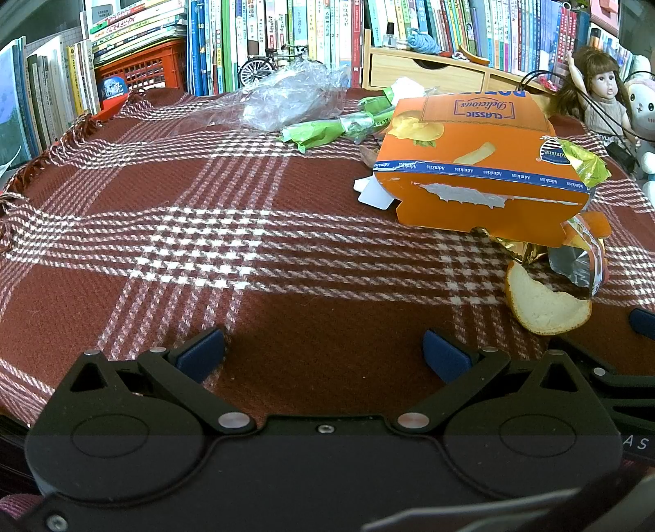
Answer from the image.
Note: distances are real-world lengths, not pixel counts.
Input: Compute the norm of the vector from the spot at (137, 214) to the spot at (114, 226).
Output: Roughly 23 mm.
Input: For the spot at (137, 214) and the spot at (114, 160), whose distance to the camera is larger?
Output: The spot at (114, 160).
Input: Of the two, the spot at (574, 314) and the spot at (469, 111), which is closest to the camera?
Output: The spot at (574, 314).
